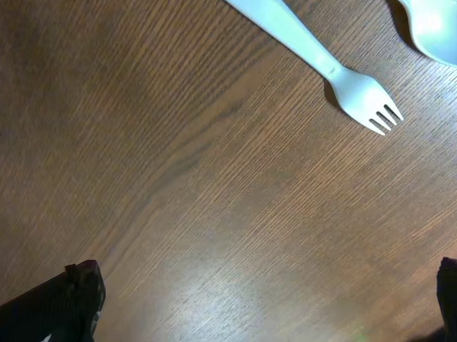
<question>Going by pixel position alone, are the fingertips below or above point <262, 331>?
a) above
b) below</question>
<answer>a</answer>
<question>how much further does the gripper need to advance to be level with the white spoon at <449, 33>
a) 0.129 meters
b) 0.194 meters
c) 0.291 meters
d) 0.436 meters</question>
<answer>a</answer>
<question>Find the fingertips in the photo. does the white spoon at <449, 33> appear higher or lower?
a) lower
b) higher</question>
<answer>b</answer>
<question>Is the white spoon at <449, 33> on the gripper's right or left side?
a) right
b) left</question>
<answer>a</answer>
